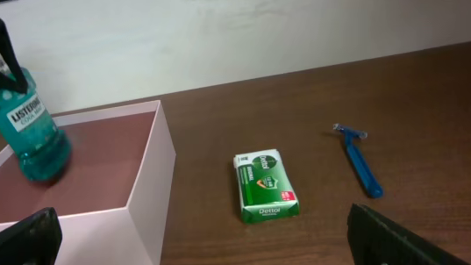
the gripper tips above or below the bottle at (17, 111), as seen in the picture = Below.
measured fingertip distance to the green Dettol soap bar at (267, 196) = 0.21 metres.
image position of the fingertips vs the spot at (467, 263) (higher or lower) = Higher.
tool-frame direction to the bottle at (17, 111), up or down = Down.
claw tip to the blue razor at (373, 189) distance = 0.27 metres.
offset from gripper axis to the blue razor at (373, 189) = Right: 0.18 metres, down: 0.12 metres.
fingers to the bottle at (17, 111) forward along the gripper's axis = 0.22 metres.
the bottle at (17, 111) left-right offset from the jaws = Left: 0.21 metres.
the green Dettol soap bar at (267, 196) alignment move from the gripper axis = Right: 0.07 metres, down: 0.12 metres.
